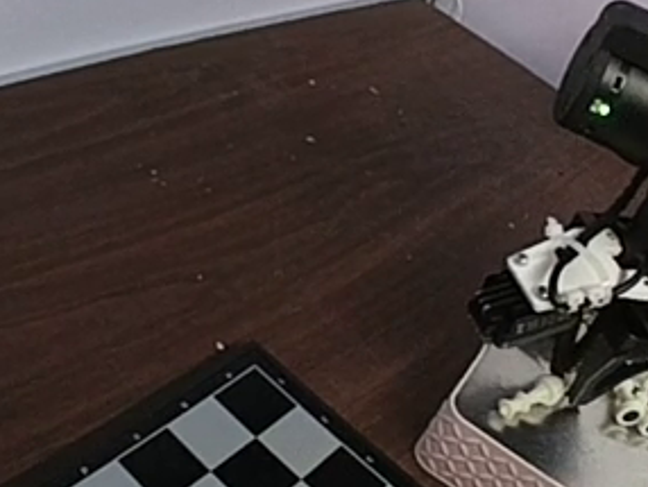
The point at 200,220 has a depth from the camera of 0.500 metres.
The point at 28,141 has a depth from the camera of 0.511 metres.
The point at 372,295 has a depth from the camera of 0.492 metres.
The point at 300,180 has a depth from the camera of 0.559 metres.
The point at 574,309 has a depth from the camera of 0.378 metres.
